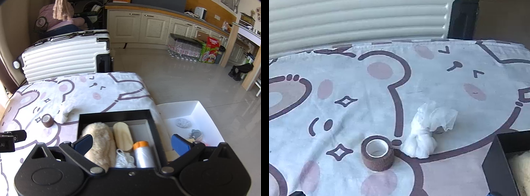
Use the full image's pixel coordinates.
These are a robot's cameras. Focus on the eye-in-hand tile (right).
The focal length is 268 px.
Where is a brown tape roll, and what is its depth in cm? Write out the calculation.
Position in the image: (377, 154)
Endpoints: (372, 136), (383, 171)
Size in pixels = √((383 − 372)² + (171 − 136)²) = 37 px
Real size ≈ 5.0 cm
Distance from the camera = focal length × real size / size in pixels = 268 × 5.0 / 37 = 36.2 cm
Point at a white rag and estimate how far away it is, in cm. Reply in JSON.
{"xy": [427, 134], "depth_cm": 35.6}
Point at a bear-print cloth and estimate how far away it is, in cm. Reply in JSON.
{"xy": [282, 121], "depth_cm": 41.5}
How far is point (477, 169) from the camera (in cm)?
35.8
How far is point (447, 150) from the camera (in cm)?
37.9
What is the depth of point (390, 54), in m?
0.51
